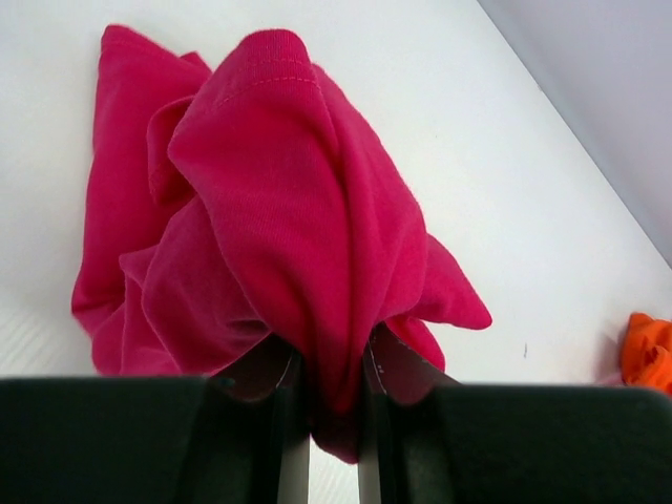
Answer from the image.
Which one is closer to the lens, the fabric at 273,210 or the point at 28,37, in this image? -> fabric at 273,210
